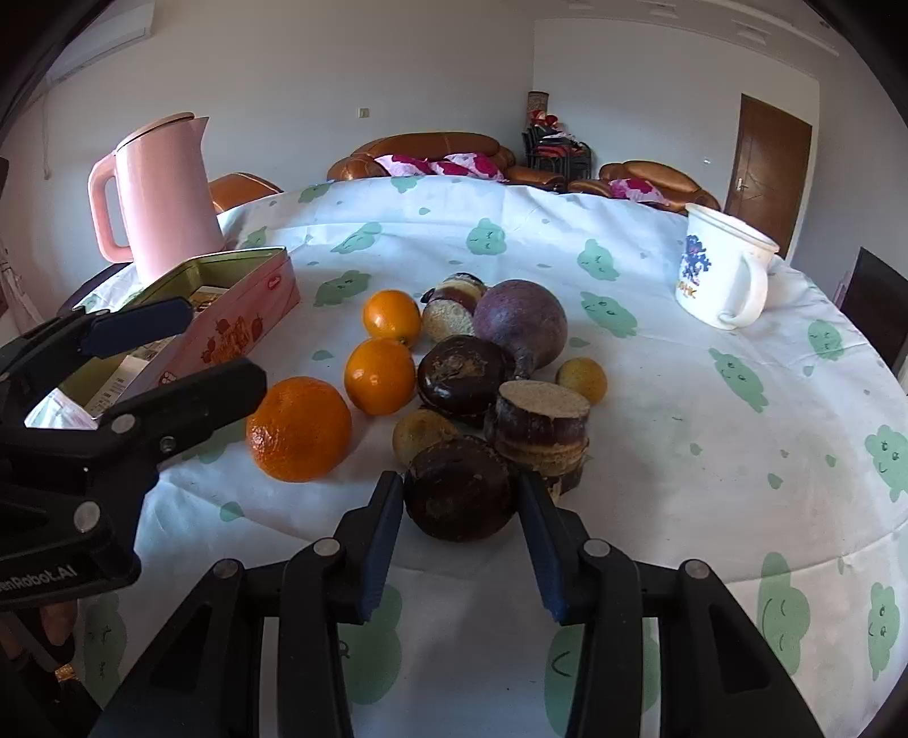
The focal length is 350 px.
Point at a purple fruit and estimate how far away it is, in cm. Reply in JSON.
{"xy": [520, 321], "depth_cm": 16.8}
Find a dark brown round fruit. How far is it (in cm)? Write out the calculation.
Position in the image: (460, 491)
Opposite edges: (404, 488), (515, 488)
Size in the image = 515 - 404 = 111 px
Real size ≈ 3.7 cm
Depth = focal length * real size / size in the image = 350 * 3.7 / 111 = 11.7 cm
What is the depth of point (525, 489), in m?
0.106
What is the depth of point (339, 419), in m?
0.137
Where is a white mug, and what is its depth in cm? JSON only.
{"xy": [721, 273], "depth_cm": 22.0}
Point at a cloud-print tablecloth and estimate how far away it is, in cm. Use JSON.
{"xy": [681, 398], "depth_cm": 18.1}
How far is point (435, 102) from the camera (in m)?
2.459
